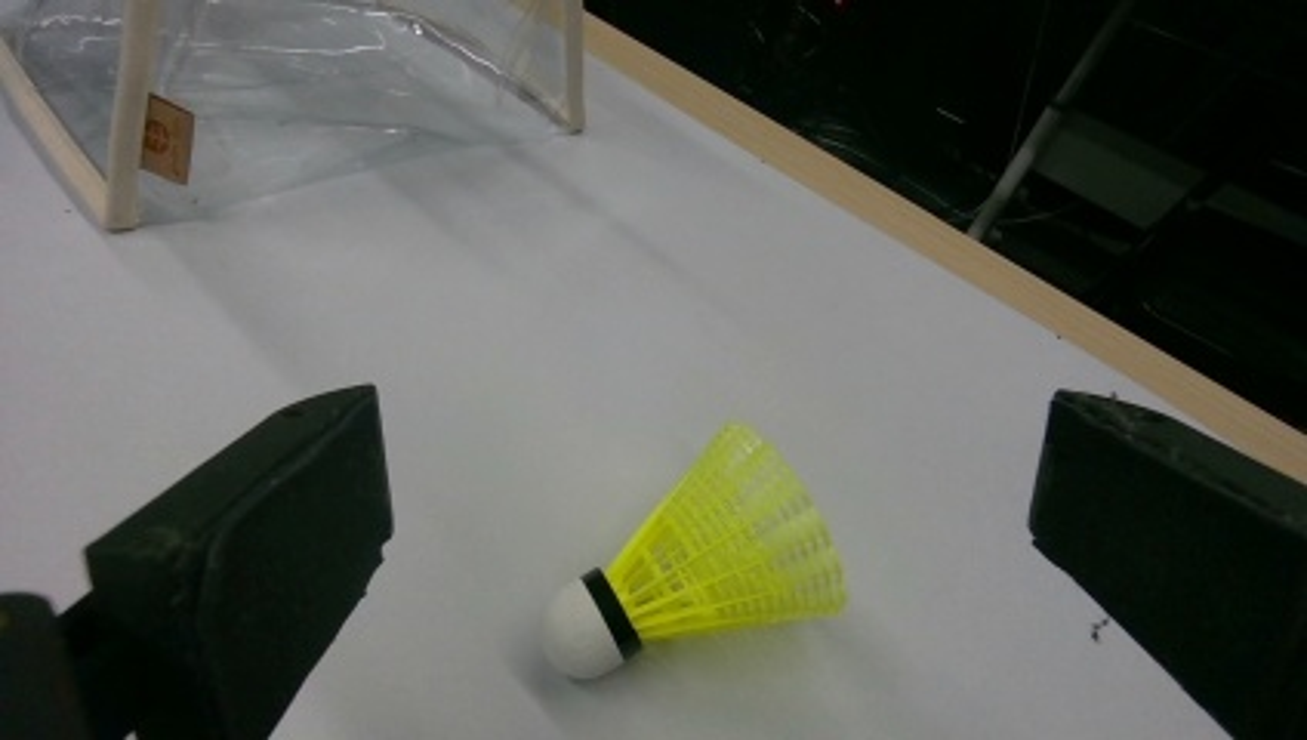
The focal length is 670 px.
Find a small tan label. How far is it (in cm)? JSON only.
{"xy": [164, 137], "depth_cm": 26.6}
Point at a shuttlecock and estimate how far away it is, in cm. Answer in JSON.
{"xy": [716, 556], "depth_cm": 17.9}
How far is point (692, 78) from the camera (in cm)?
54.3
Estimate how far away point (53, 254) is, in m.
0.264
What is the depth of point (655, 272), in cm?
32.7
